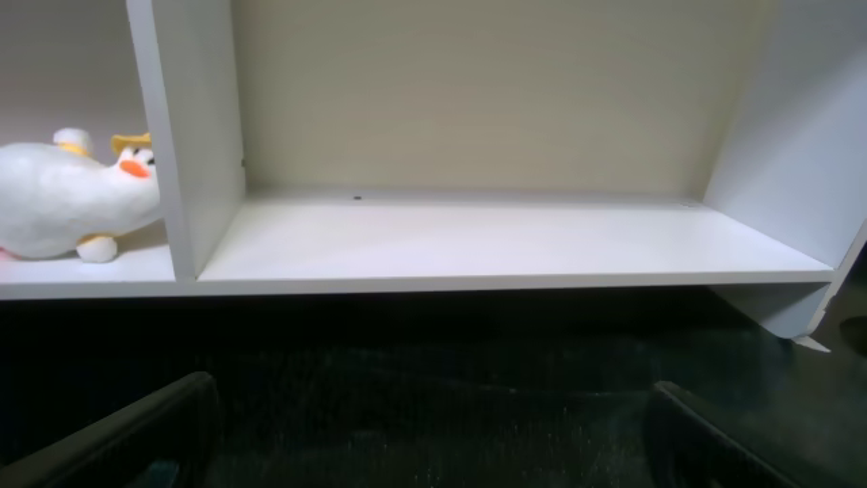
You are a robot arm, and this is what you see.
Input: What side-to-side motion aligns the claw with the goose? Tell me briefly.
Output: For the goose: 0.234 meters left.
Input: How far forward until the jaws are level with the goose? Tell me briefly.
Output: Estimated 0.184 meters.
